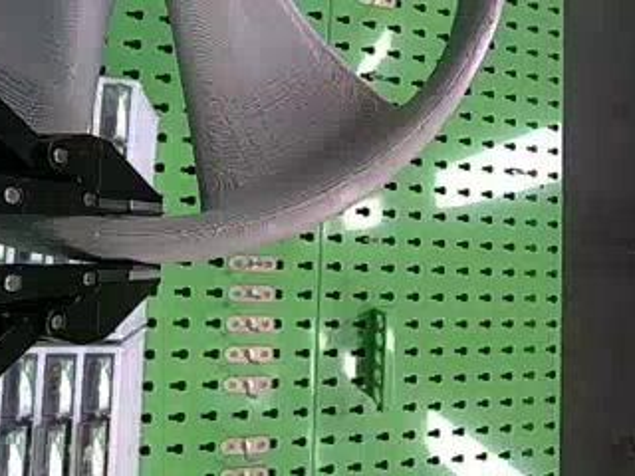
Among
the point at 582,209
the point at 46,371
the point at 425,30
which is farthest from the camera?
the point at 582,209

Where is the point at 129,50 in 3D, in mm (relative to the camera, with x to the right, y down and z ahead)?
(-293, -293, 679)

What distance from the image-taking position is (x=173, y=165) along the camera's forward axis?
2.241 feet

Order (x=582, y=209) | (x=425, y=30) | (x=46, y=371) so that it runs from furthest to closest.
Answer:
1. (x=582, y=209)
2. (x=425, y=30)
3. (x=46, y=371)

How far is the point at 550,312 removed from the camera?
0.796m

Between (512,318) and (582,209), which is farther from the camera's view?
(582,209)

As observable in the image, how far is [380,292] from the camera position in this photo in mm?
736

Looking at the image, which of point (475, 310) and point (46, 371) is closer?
point (46, 371)

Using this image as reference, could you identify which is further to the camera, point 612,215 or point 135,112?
point 612,215

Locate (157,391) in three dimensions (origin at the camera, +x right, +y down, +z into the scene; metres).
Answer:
(-0.244, 0.236, 0.661)

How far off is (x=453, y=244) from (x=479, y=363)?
0.221 metres

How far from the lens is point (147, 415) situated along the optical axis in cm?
66.6

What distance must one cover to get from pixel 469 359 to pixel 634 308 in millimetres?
453

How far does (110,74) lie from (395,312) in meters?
0.600

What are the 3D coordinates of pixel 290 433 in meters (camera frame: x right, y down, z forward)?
(-0.043, 0.319, 0.694)

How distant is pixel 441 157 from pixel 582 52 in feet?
1.516

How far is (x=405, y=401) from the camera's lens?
0.733 m

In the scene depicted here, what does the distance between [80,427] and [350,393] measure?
39.7 centimetres

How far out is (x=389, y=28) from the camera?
0.766m

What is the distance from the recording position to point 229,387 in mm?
679

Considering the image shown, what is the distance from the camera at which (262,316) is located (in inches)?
27.42

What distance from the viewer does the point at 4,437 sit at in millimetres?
483

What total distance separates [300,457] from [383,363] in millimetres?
209
